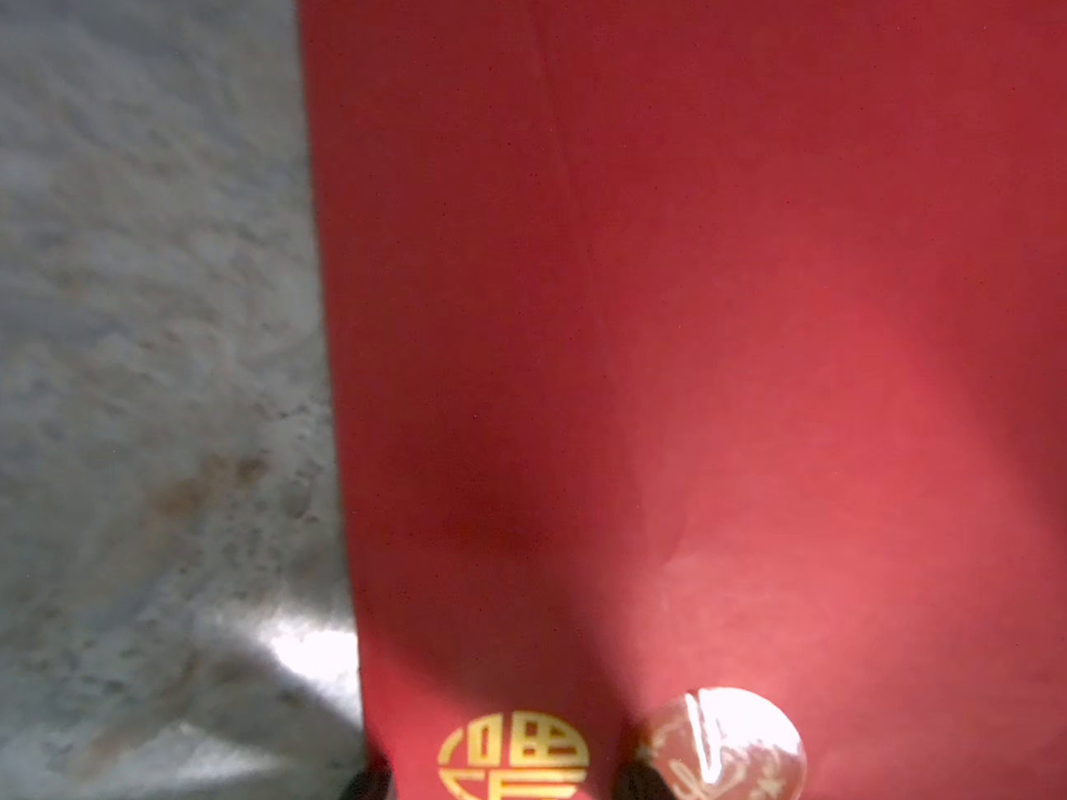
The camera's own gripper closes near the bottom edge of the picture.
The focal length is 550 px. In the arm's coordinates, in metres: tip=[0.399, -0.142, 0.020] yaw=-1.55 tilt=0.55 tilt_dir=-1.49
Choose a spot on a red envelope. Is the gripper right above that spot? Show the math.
Red envelope: pixel (813, 283)
Where the gripper would land: (504, 789)
Gap right in the picture ≈ 0.036 m
Gap up in the picture ≈ 0.077 m
Picture right, in the arm's axes = (cos(yaw), sin(yaw)) = (cos(-1.55), sin(-1.55)) = (0.021, -1.000)
Picture up, in the arm's axes = (-sin(yaw), cos(yaw)) = (1.000, 0.021)
Move = gap right · picture right + gap up · picture up = 0.036 · (0.021, -1.000) + 0.077 · (1.000, 0.021) = (0.078, -0.034) m
New position = tip + move = (0.399, -0.142) + (0.078, -0.034) = (0.477, -0.176) m
Length of the move = √(0.078² + (-0.034)²) = 0.085 m
Lined up (within 0.02 m)? 0.085 ≥ 0.02, so no
